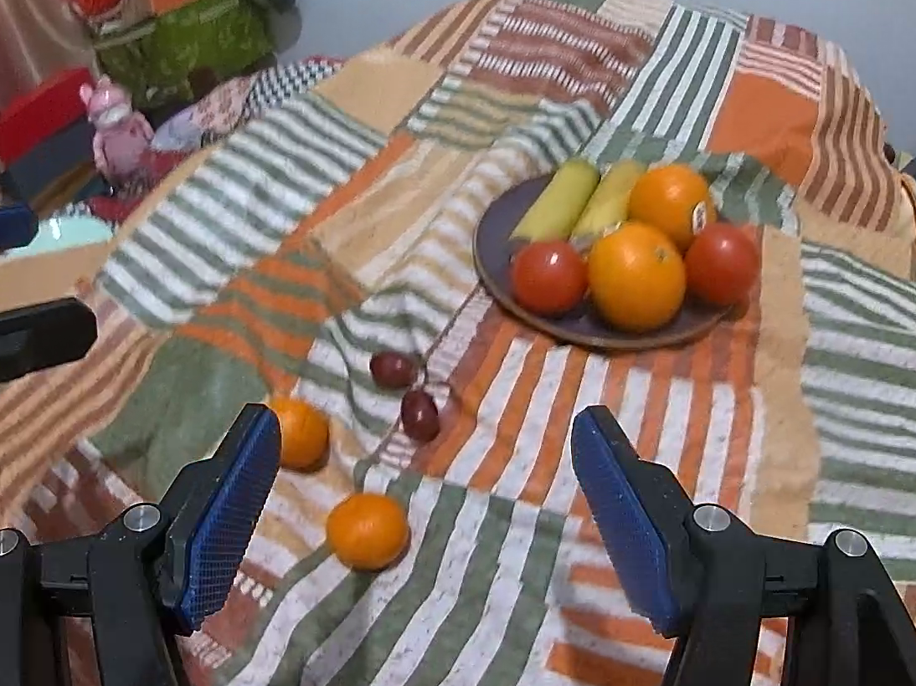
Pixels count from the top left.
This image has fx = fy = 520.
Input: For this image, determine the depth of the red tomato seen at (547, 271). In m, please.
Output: That's 0.296 m.
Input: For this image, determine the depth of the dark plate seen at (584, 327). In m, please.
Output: That's 0.294 m.
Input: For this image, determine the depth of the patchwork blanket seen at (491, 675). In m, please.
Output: That's 0.144 m.
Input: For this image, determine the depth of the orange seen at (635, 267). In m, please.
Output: That's 0.271 m.
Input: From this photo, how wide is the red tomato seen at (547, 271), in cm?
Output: About 4.6 cm.
